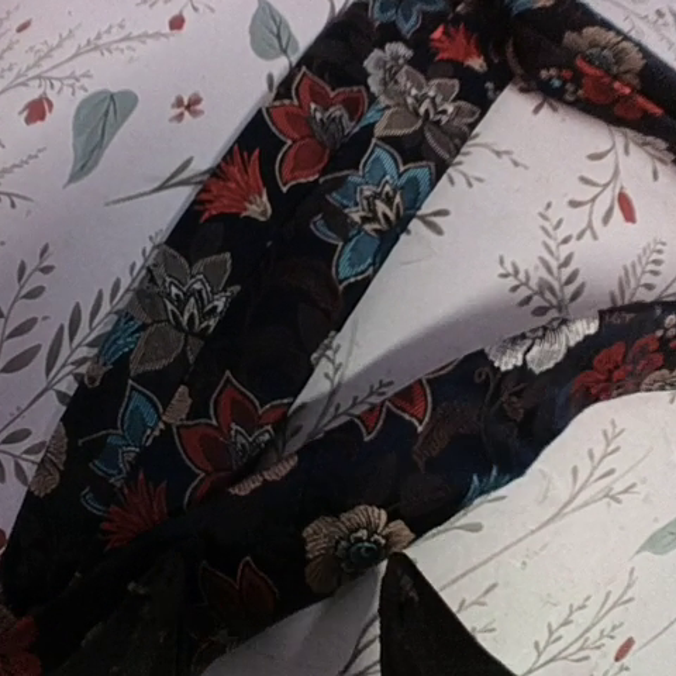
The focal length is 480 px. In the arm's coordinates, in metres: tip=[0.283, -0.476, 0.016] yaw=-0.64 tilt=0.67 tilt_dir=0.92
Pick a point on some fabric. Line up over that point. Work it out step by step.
Fabric: at (166, 442)
Going straight down, the gripper lands at: (284, 574)
Error right in the image ≈ -0.026 m
Error up in the image ≈ 0.028 m
Image right, in the arm's axes = (cos(yaw), sin(yaw)) = (cos(-0.64), sin(-0.64)) = (0.802, -0.597)
Image up, in the arm's axes = (-sin(yaw), cos(yaw)) = (0.597, 0.802)
Move = error right × image right + error up × image up = -0.026 × (0.802, -0.597) + 0.028 × (0.597, 0.802) = (-0.004, 0.038) m
Goal = tip + move = (0.283, -0.476) + (-0.004, 0.038) = (0.279, -0.438) m
Distance to move = √((-0.004)² + 0.038²) = 0.038 m
Lined up before the move (within 0.02 m)? 0.038 ≥ 0.02, so no
